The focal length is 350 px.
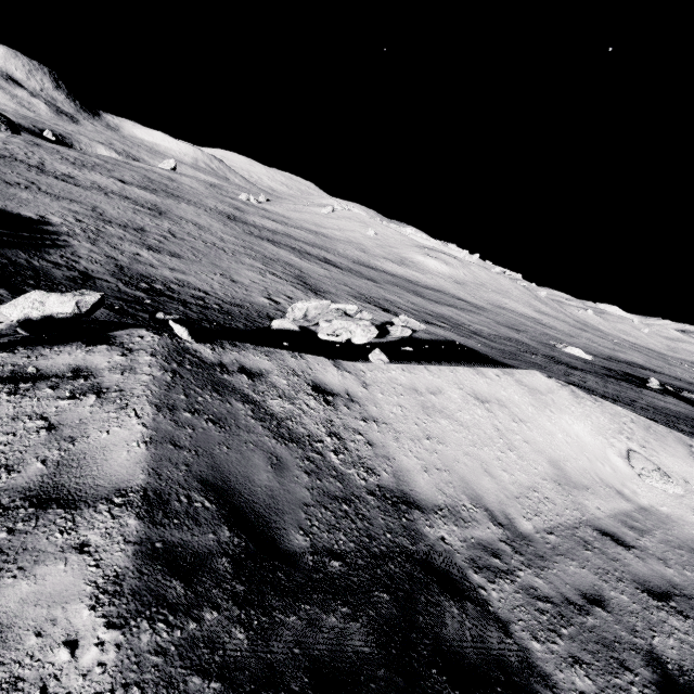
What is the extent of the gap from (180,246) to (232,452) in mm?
36284

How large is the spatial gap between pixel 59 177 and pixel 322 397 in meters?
60.1

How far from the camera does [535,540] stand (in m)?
5.43

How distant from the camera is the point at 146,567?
2574 millimetres

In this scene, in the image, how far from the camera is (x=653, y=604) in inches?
192

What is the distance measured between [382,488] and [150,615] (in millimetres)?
3318

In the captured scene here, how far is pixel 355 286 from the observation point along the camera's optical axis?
1890 inches

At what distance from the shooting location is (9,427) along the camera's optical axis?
362cm

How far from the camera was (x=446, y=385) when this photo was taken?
8.13 metres

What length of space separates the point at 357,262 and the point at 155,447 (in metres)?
73.5

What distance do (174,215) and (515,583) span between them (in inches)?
2269

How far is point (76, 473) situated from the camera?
3170 mm

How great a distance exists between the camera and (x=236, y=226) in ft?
205

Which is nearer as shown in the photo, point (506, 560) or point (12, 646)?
point (12, 646)

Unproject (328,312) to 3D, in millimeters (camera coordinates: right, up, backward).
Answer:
(-549, 989, -10047)

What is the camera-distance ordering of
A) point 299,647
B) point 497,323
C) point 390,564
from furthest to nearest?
point 497,323
point 390,564
point 299,647

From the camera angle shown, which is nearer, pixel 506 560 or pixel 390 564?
pixel 390 564

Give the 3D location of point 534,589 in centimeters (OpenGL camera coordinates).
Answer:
(243, -315, -452)

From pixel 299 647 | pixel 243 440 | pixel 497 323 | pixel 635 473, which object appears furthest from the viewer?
pixel 497 323

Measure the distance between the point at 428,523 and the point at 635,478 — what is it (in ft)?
21.1

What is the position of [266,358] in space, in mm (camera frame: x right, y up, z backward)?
(-1461, -206, -6277)

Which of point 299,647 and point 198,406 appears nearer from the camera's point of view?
point 299,647

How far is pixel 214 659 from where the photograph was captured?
88.7 inches
